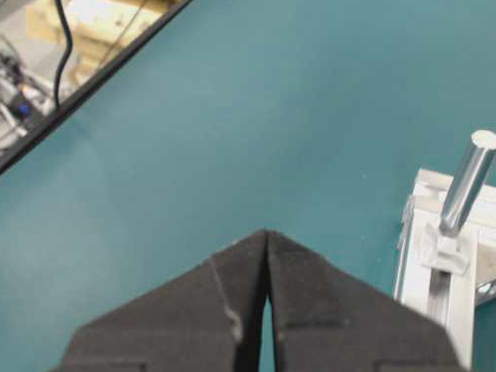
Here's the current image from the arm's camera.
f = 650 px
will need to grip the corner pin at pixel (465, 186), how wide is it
1.2 cm
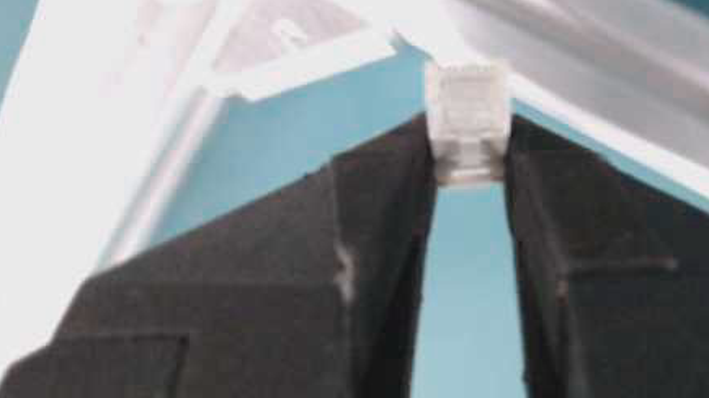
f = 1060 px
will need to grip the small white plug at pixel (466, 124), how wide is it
1.2 cm
